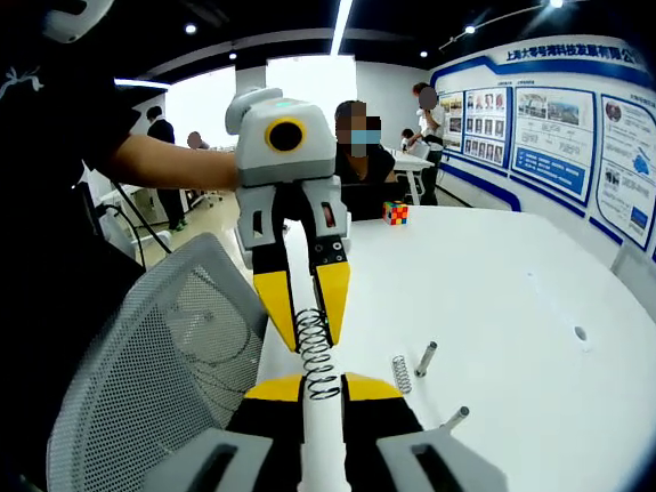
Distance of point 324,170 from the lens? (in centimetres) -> It's roughly 18 cm from the lens.
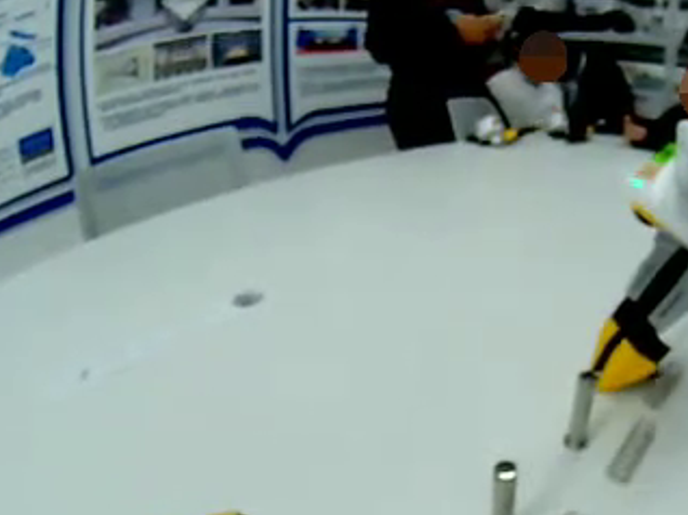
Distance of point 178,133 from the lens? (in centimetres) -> It's roughly 201 cm from the lens.
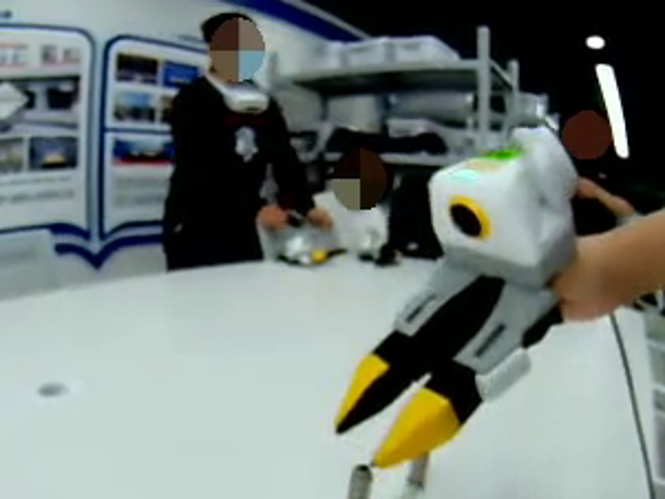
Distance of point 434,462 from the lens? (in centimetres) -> It's roughly 39 cm from the lens.
